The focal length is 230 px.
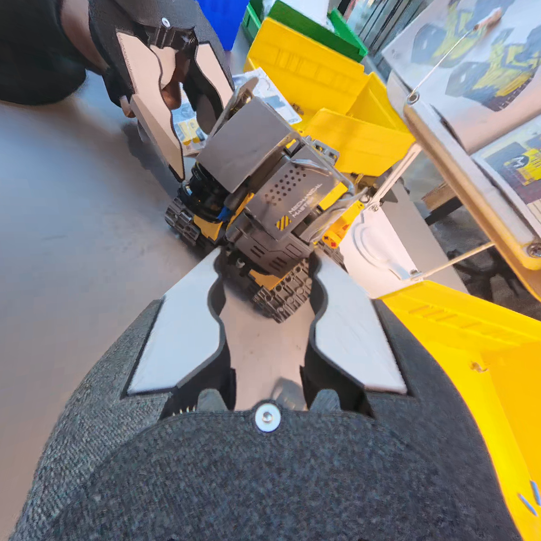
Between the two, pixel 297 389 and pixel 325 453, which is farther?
pixel 297 389

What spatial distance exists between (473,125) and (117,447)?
1.076 feet

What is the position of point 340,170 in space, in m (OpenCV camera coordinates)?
(0.135, -0.192, 0.437)

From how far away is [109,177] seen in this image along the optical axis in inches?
9.19

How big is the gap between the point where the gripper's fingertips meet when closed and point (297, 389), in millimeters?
146

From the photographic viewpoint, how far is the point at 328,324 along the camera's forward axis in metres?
0.080

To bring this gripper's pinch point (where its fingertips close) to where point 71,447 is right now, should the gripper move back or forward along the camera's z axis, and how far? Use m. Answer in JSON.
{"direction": "back", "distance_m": 0.103}

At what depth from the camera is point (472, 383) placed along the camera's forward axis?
0.326 m

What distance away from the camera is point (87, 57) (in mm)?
226

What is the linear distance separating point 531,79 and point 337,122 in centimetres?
18.4

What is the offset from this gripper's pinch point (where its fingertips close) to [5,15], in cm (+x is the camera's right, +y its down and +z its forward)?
(-24.4, -22.0, 5.6)

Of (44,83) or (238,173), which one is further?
(44,83)

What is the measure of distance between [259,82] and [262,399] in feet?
1.450

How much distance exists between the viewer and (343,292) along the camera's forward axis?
0.313 feet

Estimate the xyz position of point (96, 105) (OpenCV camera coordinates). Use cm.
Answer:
(-20.5, -19.4, 26.7)

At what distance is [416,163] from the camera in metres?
2.897

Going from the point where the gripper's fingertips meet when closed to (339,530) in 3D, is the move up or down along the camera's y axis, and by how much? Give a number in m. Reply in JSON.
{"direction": "down", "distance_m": 0.057}

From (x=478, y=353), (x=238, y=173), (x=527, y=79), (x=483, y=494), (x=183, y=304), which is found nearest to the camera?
(x=483, y=494)

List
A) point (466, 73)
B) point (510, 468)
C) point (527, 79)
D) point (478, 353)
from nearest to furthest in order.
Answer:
1. point (527, 79)
2. point (466, 73)
3. point (510, 468)
4. point (478, 353)

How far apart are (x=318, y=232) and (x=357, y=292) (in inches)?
1.58

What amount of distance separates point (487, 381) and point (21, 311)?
1.809 ft

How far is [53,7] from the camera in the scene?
203 mm

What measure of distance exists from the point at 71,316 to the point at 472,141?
0.378 meters

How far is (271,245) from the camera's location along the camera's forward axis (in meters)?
0.122

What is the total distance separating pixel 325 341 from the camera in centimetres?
7.4

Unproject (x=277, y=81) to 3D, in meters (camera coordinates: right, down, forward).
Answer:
(0.013, -0.358, 0.431)

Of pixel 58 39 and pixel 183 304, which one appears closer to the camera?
pixel 183 304
